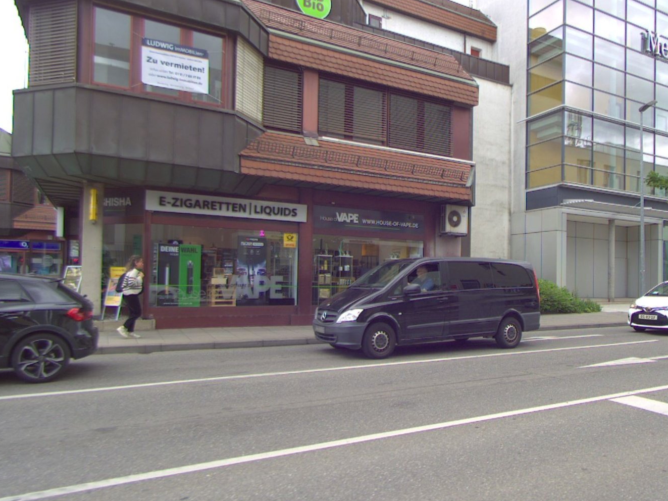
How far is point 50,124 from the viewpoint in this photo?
10873 millimetres

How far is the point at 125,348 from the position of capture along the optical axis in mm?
9732

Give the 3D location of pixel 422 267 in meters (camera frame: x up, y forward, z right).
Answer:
(-0.33, 10.01, 1.83)

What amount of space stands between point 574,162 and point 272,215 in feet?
63.2

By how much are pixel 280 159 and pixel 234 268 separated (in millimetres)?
3034

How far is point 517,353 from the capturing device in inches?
354

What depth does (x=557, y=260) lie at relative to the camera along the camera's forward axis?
72.3 ft

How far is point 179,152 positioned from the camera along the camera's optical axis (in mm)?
11577

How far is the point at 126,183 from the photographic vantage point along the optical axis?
12.6 meters

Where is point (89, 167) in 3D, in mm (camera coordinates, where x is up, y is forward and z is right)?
(1659, 11067, -5080)

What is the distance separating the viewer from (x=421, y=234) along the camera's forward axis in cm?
1559

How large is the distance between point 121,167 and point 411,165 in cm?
757

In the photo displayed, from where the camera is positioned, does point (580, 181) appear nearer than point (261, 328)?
No

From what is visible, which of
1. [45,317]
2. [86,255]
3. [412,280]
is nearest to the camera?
[45,317]

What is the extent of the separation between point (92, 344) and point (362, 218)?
8799 millimetres

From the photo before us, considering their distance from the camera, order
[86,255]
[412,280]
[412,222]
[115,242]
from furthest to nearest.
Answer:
[115,242] > [412,222] > [86,255] > [412,280]

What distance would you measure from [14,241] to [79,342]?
27.2 metres

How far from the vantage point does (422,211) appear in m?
15.6

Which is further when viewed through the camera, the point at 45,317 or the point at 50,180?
the point at 50,180

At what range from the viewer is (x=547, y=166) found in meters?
26.1

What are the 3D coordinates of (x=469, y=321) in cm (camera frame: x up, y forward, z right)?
(-139, 987, 276)

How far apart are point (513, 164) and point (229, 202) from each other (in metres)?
16.7

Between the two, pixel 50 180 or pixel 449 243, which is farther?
pixel 449 243
